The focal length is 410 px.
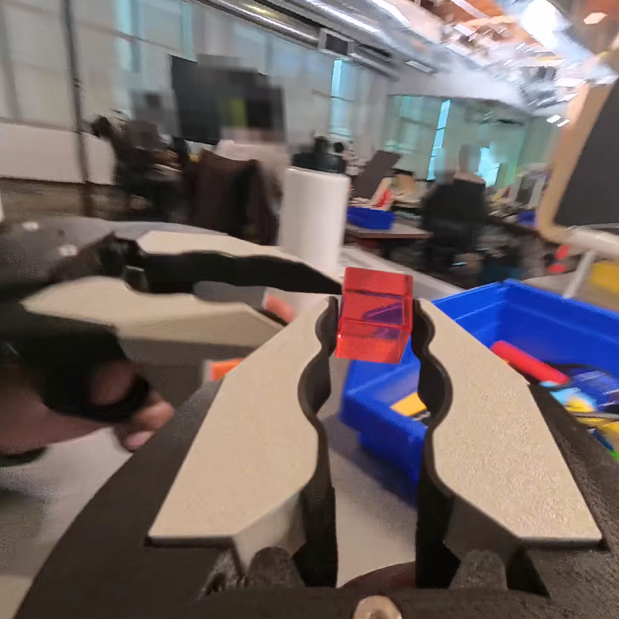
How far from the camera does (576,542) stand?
0.054 m

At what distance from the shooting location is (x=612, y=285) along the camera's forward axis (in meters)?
1.725

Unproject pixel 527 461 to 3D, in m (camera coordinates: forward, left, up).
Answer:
(0.068, -0.041, -0.029)

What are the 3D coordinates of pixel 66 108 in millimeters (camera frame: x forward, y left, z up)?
(5597, 2716, 2292)

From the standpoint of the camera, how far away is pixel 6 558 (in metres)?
0.223

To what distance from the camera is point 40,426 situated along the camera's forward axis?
8.81 inches

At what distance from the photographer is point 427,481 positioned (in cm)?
6.9

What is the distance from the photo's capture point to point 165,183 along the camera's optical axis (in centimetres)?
421.4

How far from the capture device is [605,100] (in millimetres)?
554

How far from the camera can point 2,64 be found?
5.285m

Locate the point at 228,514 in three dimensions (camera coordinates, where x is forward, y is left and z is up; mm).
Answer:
(67, 12, -34)

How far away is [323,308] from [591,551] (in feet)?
0.291

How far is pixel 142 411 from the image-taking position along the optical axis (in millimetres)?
201
